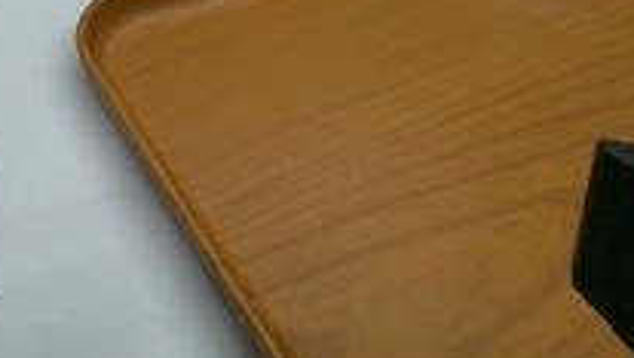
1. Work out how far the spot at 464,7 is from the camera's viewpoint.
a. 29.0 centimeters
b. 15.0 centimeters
a
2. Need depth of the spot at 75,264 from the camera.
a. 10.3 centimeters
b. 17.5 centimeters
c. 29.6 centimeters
b
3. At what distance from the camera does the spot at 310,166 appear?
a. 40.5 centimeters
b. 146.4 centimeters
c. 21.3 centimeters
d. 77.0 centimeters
c
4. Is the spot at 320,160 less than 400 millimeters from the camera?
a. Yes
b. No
a
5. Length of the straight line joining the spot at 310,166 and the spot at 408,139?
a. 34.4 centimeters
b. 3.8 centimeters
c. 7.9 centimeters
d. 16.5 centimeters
b
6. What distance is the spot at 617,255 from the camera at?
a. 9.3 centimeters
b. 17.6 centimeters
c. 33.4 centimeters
a
